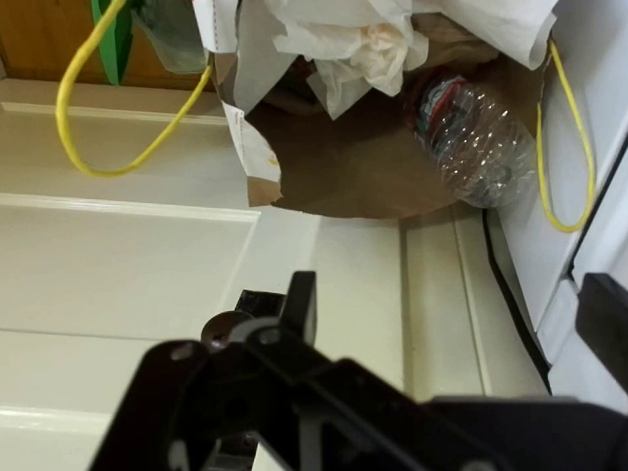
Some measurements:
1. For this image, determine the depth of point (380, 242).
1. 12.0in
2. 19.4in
2
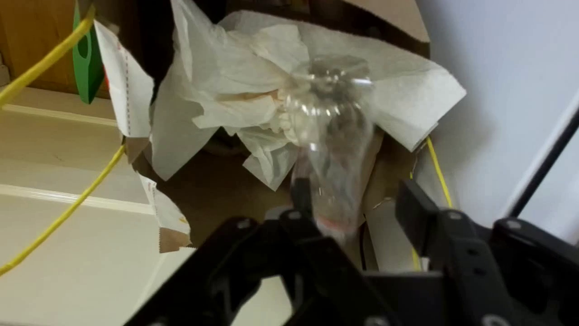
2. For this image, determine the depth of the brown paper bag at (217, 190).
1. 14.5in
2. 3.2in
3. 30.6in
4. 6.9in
1
